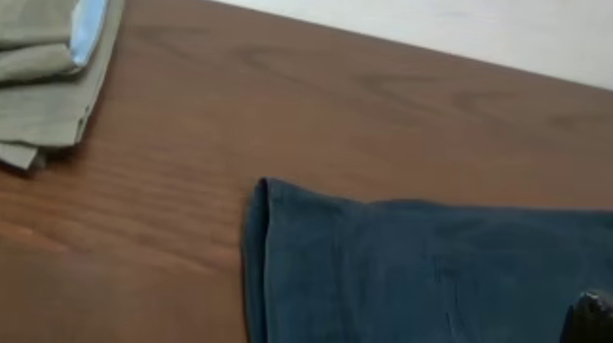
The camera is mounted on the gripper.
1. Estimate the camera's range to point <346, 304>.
around 32.7 centimetres
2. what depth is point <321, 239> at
around 35.3 centimetres
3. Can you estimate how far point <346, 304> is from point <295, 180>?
around 10.6 centimetres
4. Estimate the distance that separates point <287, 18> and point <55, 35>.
around 30.0 centimetres
